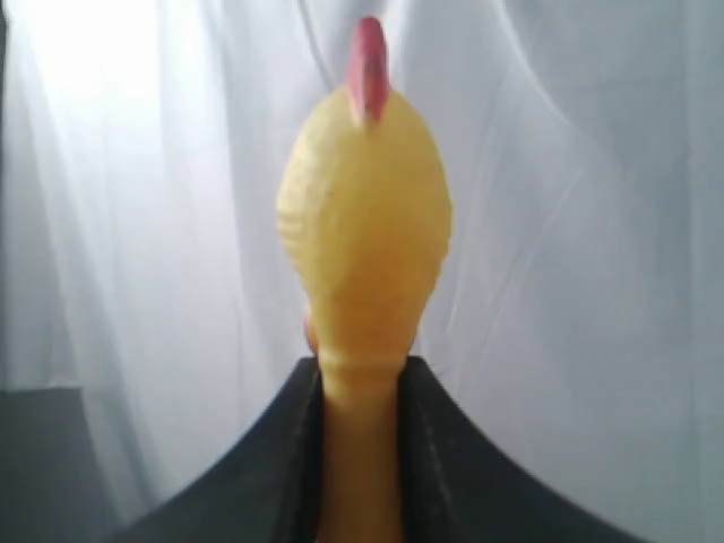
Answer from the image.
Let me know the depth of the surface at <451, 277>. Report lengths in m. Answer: Roughly 0.665 metres from the viewpoint.
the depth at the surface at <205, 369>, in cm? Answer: Around 82.5 centimetres.
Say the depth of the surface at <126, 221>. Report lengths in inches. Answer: That's 34.3 inches.
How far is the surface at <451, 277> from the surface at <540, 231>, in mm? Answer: Close to 114 millimetres.
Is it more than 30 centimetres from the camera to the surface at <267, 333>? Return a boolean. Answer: true
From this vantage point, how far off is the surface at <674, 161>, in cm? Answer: Estimated at 56.1 centimetres.
